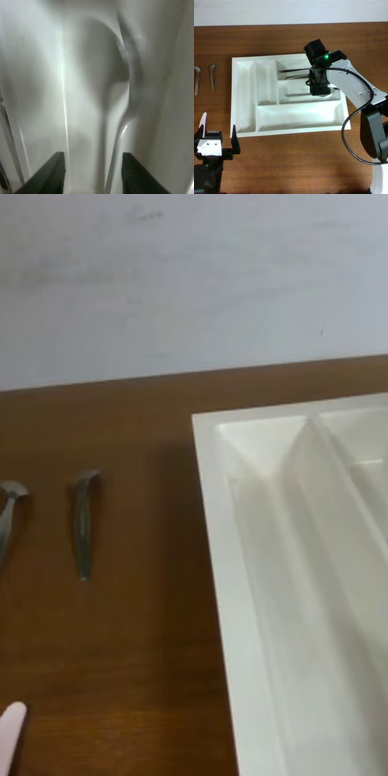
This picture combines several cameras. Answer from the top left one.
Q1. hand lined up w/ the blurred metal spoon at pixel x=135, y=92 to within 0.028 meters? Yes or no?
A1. no

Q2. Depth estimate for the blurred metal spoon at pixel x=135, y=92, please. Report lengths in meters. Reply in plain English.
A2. Estimated at 0.128 meters.

